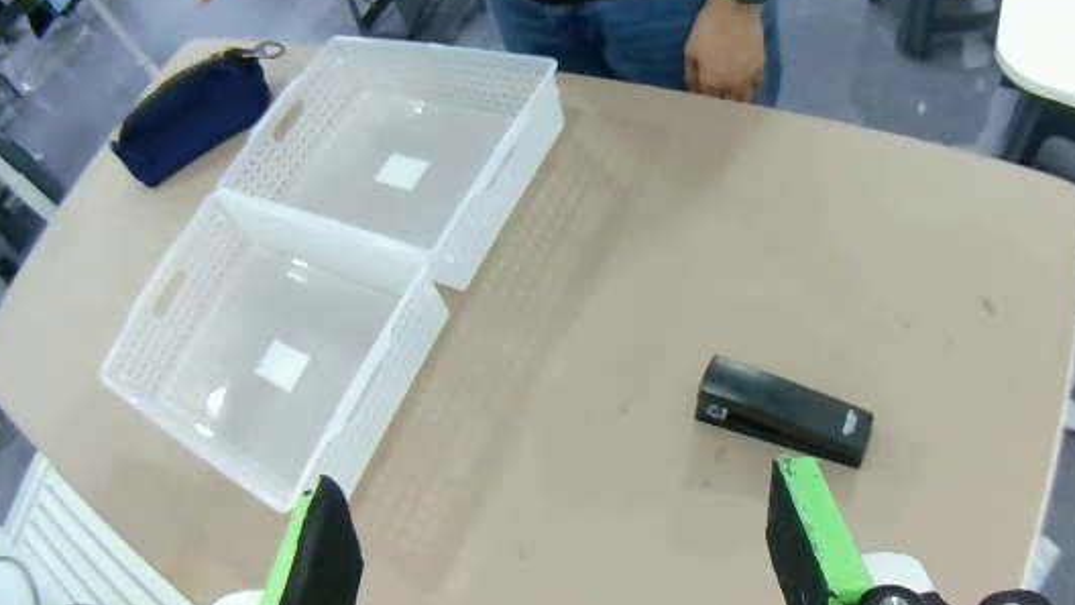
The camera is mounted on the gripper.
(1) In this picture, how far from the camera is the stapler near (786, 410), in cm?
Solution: about 45.3 cm
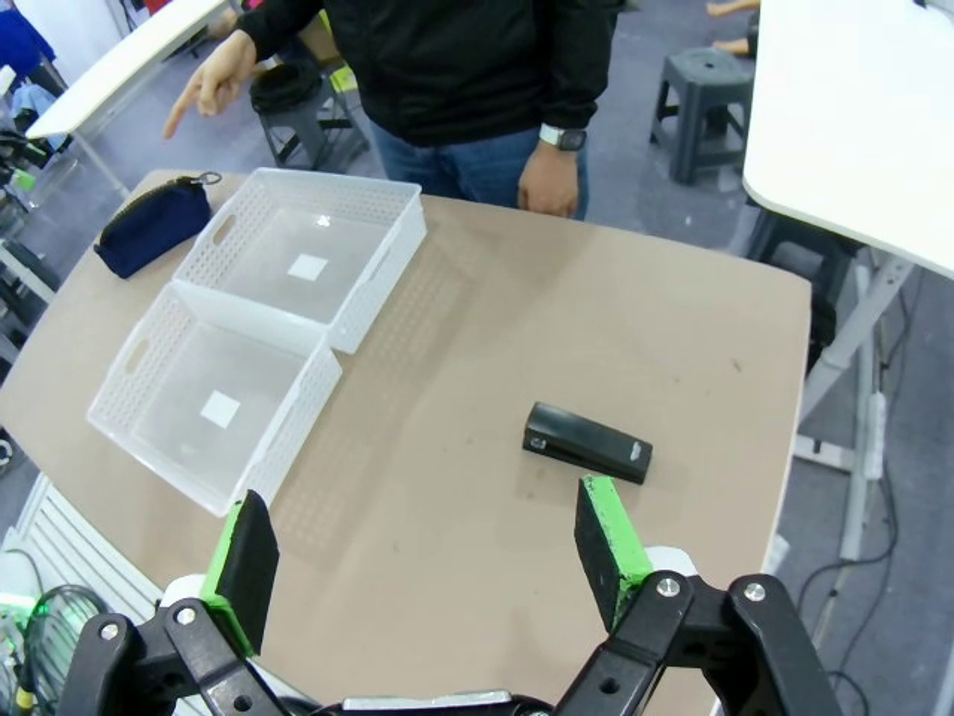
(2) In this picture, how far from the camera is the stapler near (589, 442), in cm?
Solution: about 45.3 cm
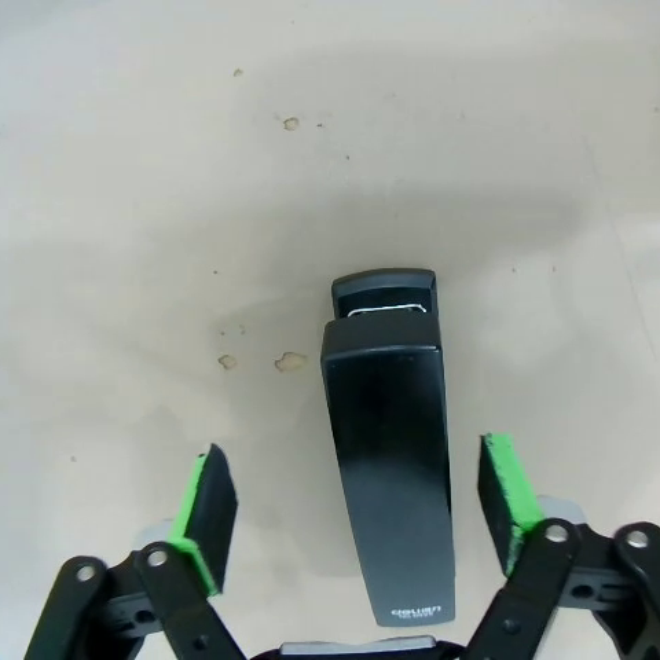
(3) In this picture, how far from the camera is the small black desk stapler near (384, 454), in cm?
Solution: about 11.7 cm
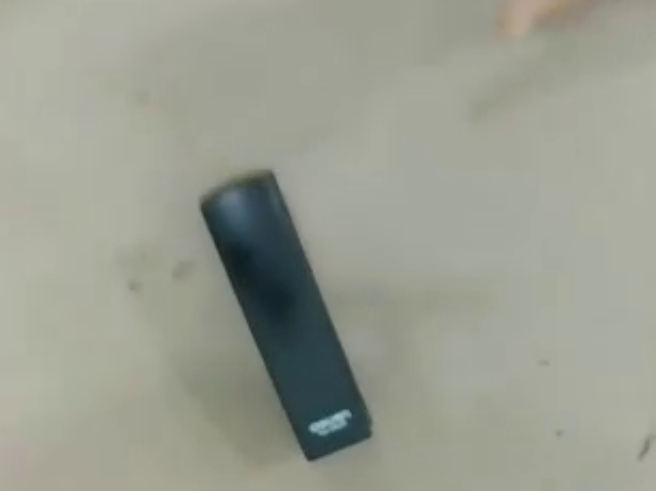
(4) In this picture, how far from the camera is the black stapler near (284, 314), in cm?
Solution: about 28.3 cm
